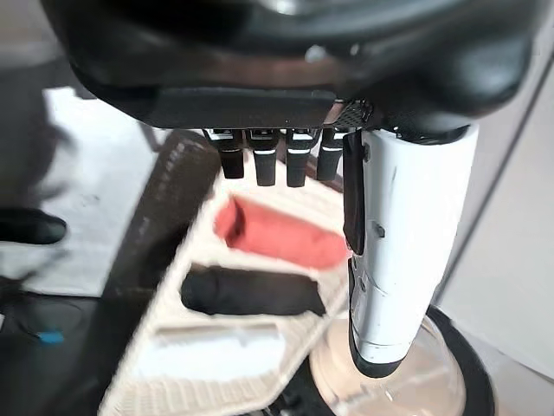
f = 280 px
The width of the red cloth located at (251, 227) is 5.8 centimeters.
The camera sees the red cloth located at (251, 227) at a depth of 33.9 centimeters.
